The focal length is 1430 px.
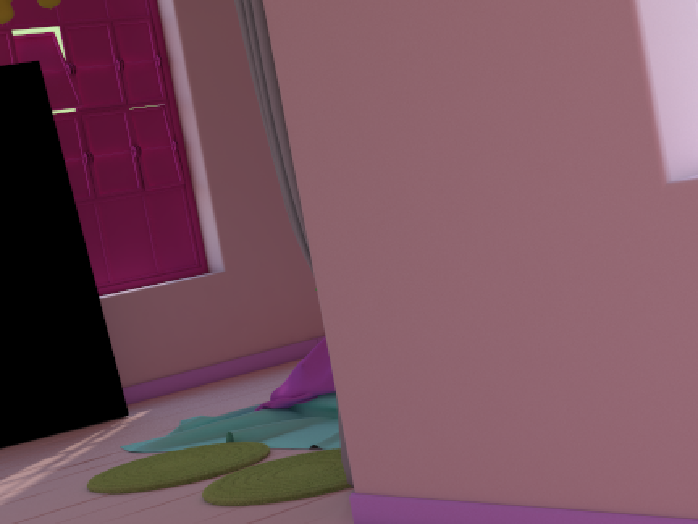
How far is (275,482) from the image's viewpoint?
5402mm

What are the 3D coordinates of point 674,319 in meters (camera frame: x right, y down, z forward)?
(0.77, 0.14, 3.43)

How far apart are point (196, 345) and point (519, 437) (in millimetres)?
5763

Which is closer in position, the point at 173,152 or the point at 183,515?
the point at 183,515

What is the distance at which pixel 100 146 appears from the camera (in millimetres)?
9399

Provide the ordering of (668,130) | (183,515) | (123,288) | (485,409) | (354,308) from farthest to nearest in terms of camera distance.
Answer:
(123,288) > (183,515) > (354,308) > (485,409) > (668,130)

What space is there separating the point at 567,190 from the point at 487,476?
90cm

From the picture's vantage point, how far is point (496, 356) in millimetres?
3920

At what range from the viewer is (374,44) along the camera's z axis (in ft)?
13.4

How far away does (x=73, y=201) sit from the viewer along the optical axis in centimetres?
860

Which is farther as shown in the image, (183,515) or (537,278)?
(183,515)

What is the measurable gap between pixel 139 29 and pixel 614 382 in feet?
21.9

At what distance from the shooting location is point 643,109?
340cm

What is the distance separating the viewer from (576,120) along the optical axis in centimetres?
356

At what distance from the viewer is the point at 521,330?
3.83 m

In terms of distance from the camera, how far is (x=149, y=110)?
9.68 metres

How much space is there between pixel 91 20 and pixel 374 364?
18.8 ft

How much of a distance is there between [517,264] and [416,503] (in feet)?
2.92

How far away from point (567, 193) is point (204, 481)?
274 cm

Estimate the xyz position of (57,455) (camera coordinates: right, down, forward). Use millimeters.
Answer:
(-1522, 1008, 7424)

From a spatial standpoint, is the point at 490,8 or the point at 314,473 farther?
the point at 314,473

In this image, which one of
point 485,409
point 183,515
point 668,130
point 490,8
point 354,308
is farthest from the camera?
point 183,515

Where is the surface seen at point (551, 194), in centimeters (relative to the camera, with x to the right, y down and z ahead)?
(52, -17, 367)
